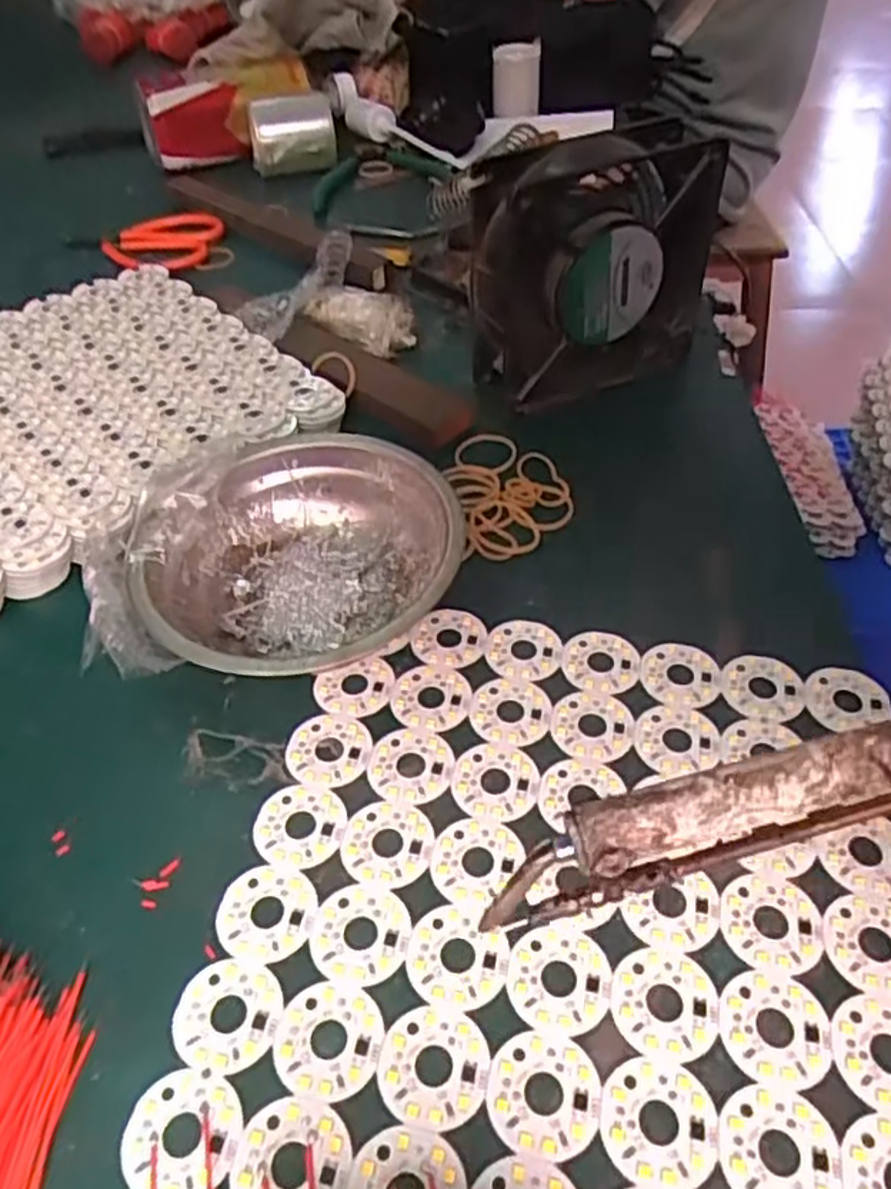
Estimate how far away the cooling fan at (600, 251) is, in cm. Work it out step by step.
Edges: (598, 133), (598, 390)
Actual size ≈ 13.2 cm
Size in pixels = 390 - 133 = 257 px
Focal length ≈ 830 px
Depth = focal length × actual size / size in pixels = 830 × 13.2 / 257 = 42.6 cm
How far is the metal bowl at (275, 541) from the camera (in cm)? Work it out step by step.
Edges: (127, 556), (463, 556)
Actual size ≈ 13.7 cm
Size in pixels = 463 - 127 = 336 px
Depth = focal length × actual size / size in pixels = 830 × 13.7 / 336 = 33.8 cm
